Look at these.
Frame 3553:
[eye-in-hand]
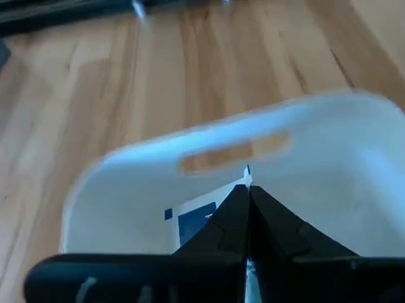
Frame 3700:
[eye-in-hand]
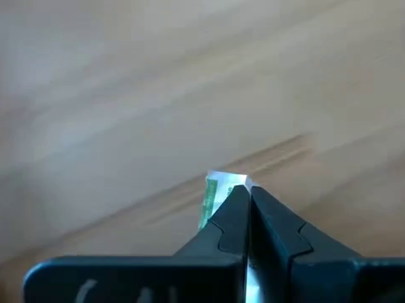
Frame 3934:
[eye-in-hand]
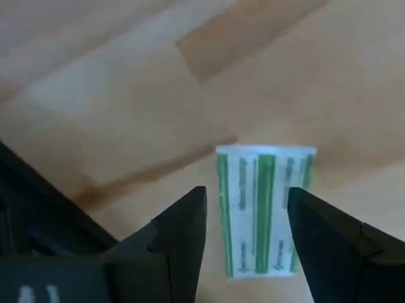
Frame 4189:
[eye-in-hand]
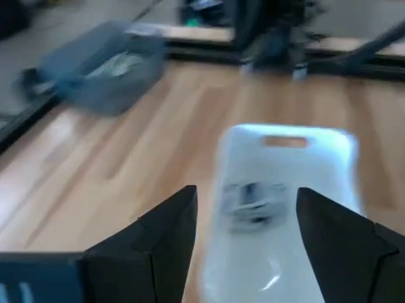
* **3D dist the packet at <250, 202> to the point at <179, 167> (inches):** 4.4
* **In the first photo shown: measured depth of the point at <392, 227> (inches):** 5.3
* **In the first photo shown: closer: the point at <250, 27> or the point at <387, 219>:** point at <387, 219>
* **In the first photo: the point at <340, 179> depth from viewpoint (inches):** 6.2
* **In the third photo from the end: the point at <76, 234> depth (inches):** 4.8
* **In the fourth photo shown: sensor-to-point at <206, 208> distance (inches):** 12.8
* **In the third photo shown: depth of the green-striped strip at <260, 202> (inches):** 5.3
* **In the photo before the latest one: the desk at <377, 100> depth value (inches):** 4.1
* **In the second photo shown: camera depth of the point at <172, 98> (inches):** 5.0
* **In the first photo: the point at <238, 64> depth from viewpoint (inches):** 9.4
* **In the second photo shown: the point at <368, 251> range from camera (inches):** 4.0
